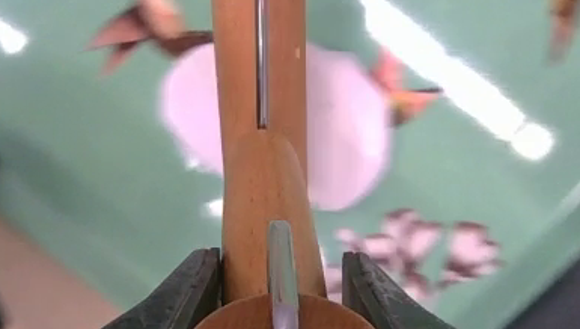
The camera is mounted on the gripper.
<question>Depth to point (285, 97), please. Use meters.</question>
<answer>0.206</answer>
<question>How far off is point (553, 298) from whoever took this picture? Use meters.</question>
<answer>0.309</answer>
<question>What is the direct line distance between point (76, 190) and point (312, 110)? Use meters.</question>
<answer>0.116</answer>
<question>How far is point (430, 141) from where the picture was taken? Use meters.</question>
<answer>0.290</answer>
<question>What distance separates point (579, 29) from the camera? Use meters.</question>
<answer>0.273</answer>
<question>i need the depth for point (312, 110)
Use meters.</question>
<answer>0.289</answer>
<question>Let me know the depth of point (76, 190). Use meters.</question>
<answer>0.305</answer>
